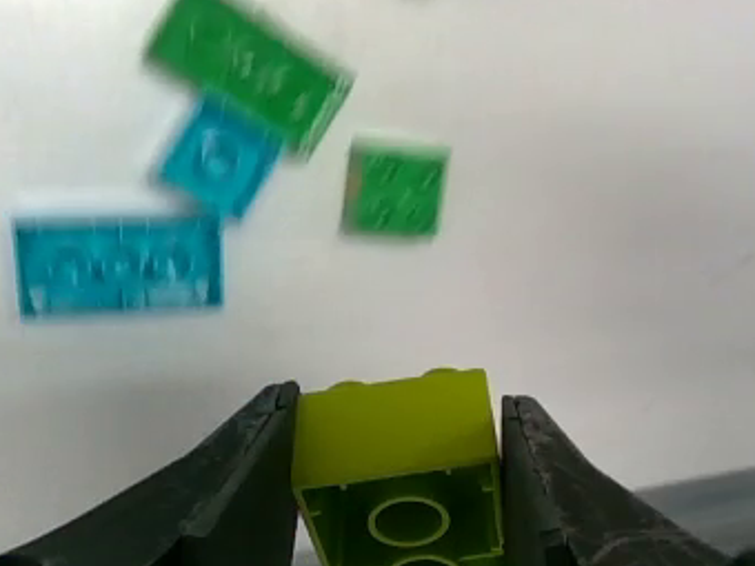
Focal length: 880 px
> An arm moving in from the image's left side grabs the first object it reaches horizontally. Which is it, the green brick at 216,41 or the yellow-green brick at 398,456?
the green brick
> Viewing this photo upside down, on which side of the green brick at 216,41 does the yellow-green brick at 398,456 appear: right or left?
left
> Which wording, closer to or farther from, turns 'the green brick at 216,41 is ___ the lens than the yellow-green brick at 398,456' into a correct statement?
farther from
